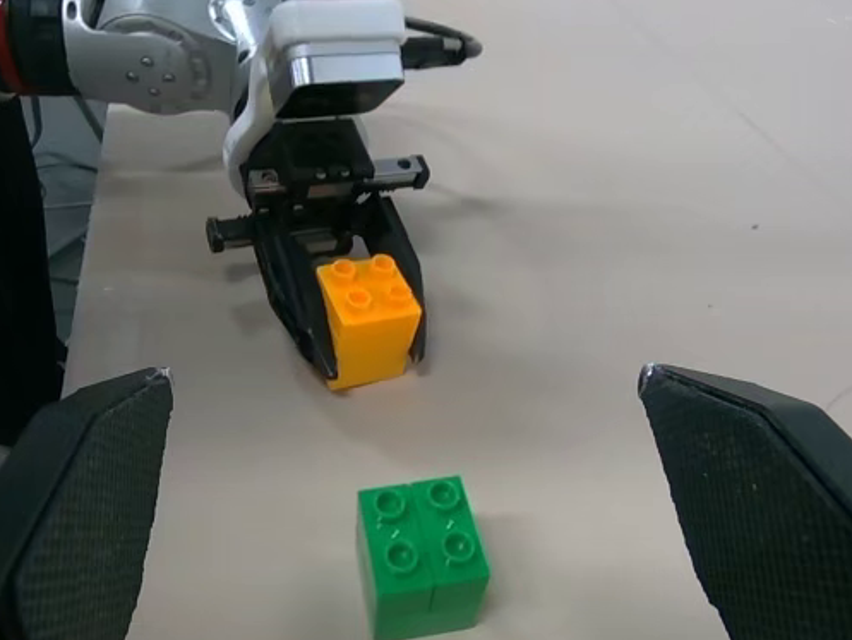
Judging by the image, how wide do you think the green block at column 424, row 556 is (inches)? ~1.3 inches.
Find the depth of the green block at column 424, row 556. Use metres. ~0.181 metres.
